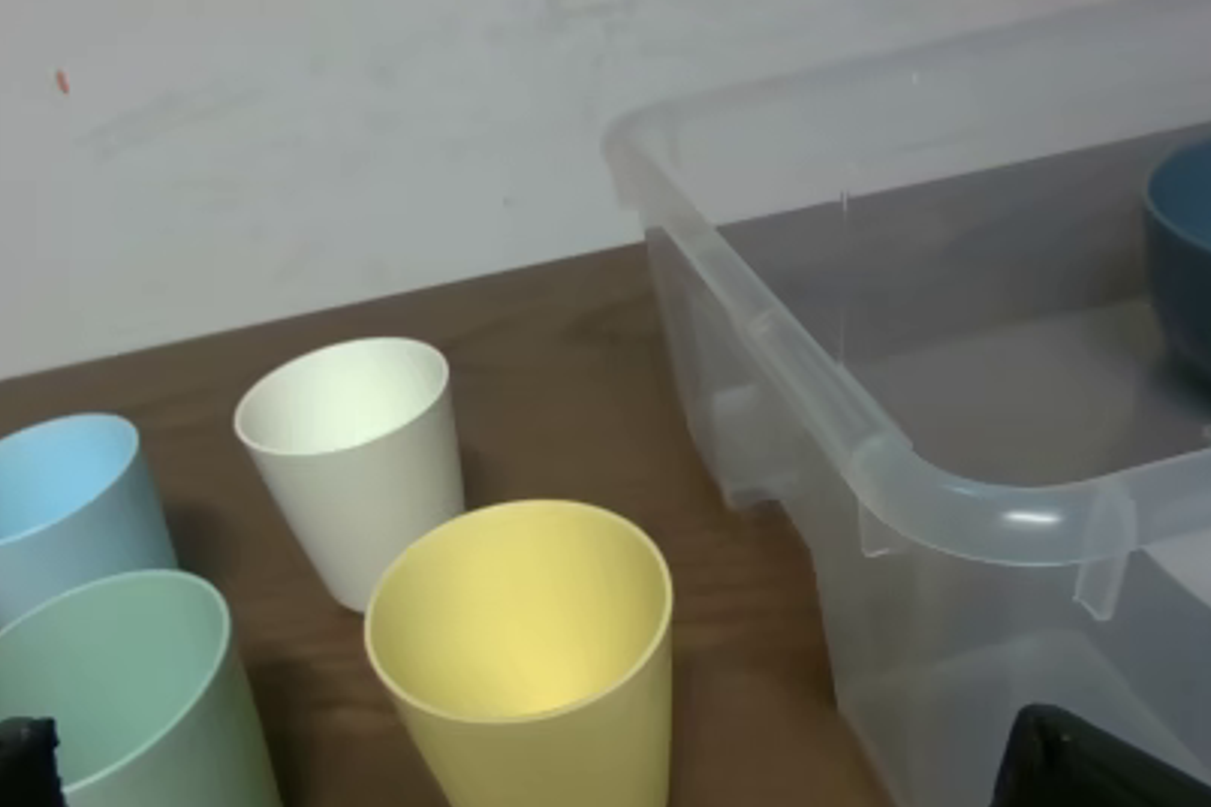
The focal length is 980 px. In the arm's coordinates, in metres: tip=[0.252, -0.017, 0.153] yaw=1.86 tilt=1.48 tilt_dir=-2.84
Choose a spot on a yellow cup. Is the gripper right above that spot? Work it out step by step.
Yellow cup: pixel (519, 609)
Going straight down, the gripper lands: below the picture
Error right in the picture ≈ -0.016 m
Error up in the picture ≈ 0.149 m
Picture right, in the arm's axes = (cos(yaw), sin(yaw)) = (cos(1.86), sin(1.86)) = (-0.285, 0.958)
Picture up, in the arm's axes = (-sin(yaw), cos(yaw)) = (-0.958, -0.285)
Move = error right × picture right + error up × picture up = -0.016 × (-0.285, 0.958) + 0.149 × (-0.958, -0.285) = (-0.138, -0.058) m
New position = tip + move = (0.252, -0.017) + (-0.138, -0.058) = (0.114, -0.075) m
Length of the move = √((-0.138)² + (-0.058)²) = 0.150 m
Lined up (within 0.02 m)? 0.150 ≥ 0.02, so no
